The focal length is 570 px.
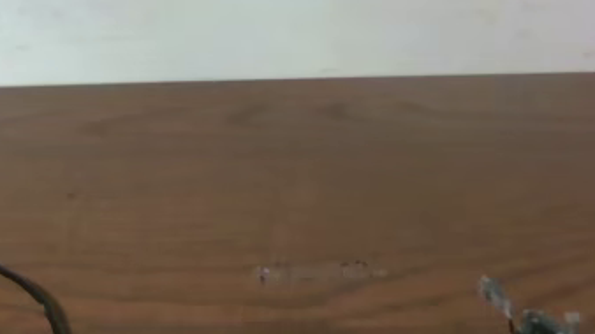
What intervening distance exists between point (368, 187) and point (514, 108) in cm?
20.6

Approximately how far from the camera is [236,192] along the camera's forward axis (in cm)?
42.5

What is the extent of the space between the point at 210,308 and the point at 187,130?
0.222 meters

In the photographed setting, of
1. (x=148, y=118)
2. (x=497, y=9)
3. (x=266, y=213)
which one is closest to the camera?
(x=266, y=213)

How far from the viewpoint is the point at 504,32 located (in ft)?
2.031

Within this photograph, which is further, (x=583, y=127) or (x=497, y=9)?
(x=497, y=9)

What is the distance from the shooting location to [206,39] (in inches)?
22.95

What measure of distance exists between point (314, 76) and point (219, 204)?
0.827 ft

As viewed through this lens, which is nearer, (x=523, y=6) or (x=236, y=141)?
(x=236, y=141)

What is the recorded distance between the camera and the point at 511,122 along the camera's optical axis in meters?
0.541

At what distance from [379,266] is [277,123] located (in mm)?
201

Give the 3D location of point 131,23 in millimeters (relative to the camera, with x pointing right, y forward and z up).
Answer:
(-170, 565, 147)

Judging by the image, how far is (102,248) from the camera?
1.190ft

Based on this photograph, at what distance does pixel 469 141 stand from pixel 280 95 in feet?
0.595

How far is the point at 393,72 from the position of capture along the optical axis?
2.053 ft

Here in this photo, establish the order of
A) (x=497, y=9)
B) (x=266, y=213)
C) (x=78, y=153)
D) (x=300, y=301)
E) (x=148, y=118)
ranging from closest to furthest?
(x=300, y=301)
(x=266, y=213)
(x=78, y=153)
(x=148, y=118)
(x=497, y=9)

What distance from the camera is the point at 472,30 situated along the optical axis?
0.613 meters

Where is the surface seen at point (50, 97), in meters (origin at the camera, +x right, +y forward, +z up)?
(-0.255, 0.559, 0.072)

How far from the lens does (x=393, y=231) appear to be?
0.394m

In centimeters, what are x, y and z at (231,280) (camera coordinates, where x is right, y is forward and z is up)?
(-4.1, 34.4, -6.9)

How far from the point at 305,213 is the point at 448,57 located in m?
0.302

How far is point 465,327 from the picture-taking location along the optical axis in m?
0.325

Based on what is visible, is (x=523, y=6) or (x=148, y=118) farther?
(x=523, y=6)
